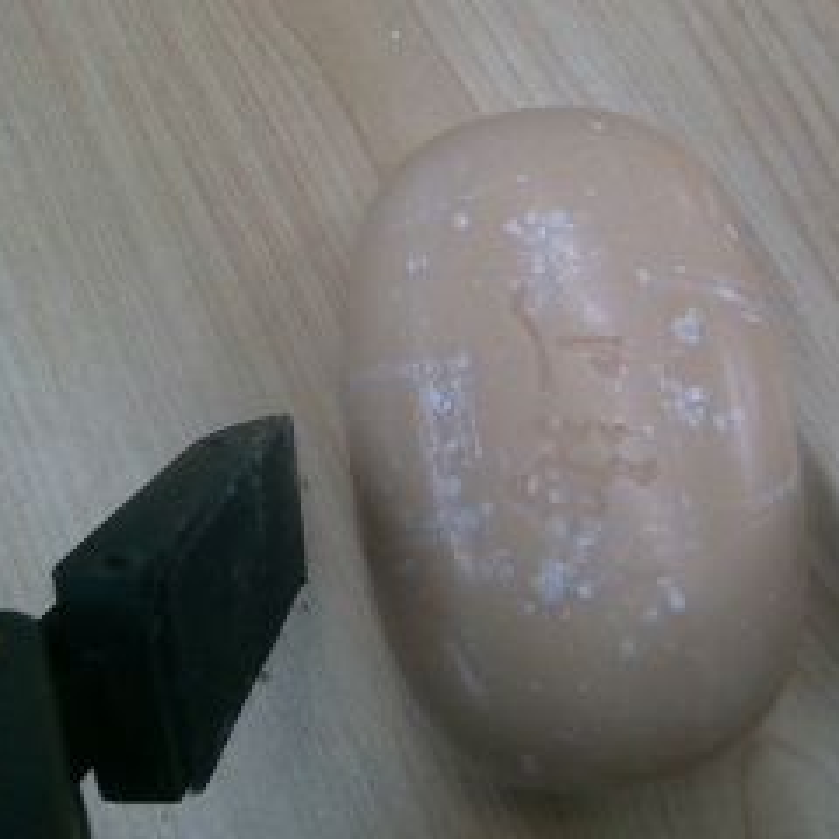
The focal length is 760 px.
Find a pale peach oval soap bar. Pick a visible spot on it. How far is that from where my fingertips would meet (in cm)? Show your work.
Where the fingertips would meet: pixel (590, 463), depth ≈ 11.2 cm
Pale peach oval soap bar: pixel (575, 459), depth ≈ 8.9 cm
Ahead = object depth - fingertip depth = 8.9 - 11.2 = -2.3 cm
Right of the fingertips ≈ -0.4 cm
Down from the fingertips ≈ -0.2 cm
Total distance = √(ahead² + right² + down²) = √((-2.3)² + (-0.4)² + (-0.2)²) = 2.3 cm
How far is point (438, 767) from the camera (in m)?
0.11
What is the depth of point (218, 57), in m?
0.13
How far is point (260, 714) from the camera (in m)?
0.11
